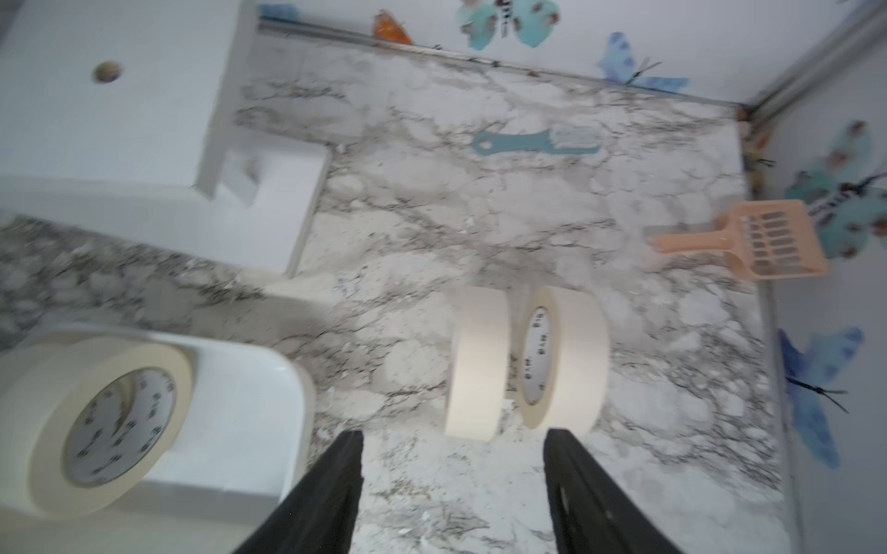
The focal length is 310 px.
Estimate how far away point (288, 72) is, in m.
0.402
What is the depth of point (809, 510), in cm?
34.3
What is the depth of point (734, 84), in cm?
42.1
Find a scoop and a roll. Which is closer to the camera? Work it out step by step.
Scoop: pixel (765, 239), depth: about 37.3 cm
Roll: pixel (478, 352), depth: about 21.3 cm
Depths: 21.3 < 37.3
Closer: roll
